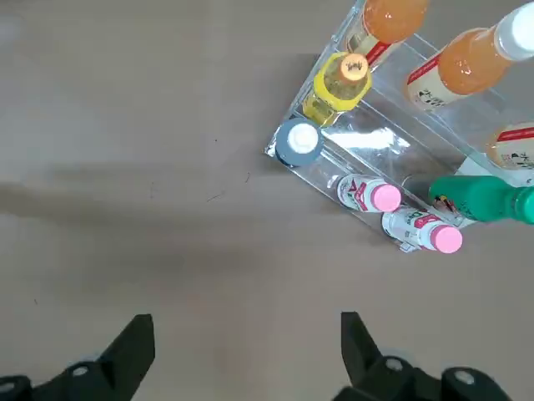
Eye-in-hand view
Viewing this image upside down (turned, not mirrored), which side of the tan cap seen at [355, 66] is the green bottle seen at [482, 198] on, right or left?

left

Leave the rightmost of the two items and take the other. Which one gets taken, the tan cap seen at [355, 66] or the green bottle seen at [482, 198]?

the tan cap

